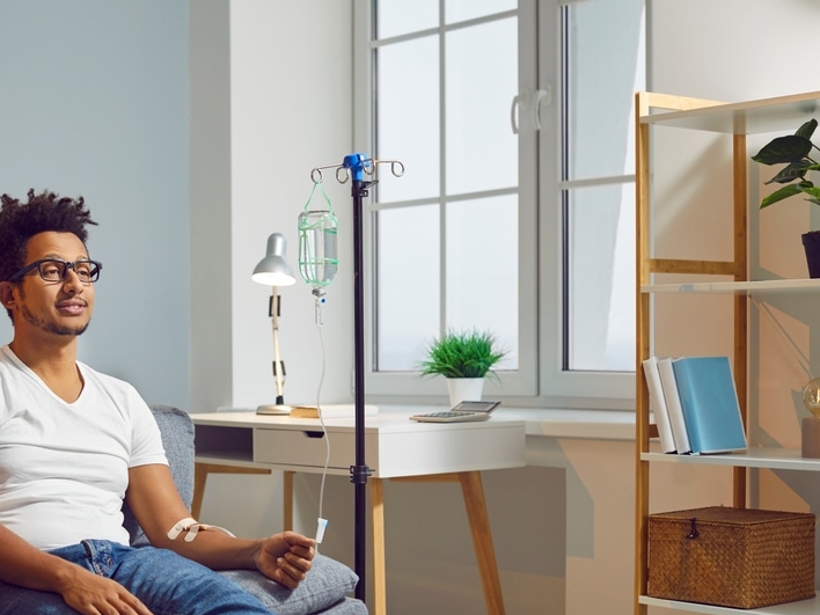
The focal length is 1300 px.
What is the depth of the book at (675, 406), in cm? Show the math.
Edge pixels: (664, 358), (684, 454)
Real size ≈ 19.6 cm
Apparent size = √((684 − 664)² + (454 − 358)²) = 98 px
Distance = focal length × real size / apparent size = 1300 × 19.6 / 98 = 260.0 cm
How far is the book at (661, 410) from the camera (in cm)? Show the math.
Edge pixels: (649, 358), (668, 453)
Real size ≈ 19.6 cm
Apparent size = √((668 − 649)² + (453 − 358)²) = 97 px
Distance = focal length × real size / apparent size = 1300 × 19.6 / 97 = 262.7 cm
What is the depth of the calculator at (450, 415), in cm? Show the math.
Edge pixels: (414, 414), (496, 408)
Real size ≈ 20.6 cm
Apparent size = √((496 − 414)² + (414 − 408)²) = 82 px
Distance = focal length × real size / apparent size = 1300 × 20.6 / 82 = 326.6 cm
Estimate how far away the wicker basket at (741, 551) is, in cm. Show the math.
Edge pixels: (647, 557), (815, 559)
Real size ≈ 33.4 cm
Apparent size = √((815 − 647)² + (559 − 557)²) = 168 px
Distance = focal length × real size / apparent size = 1300 × 33.4 / 168 = 258.5 cm
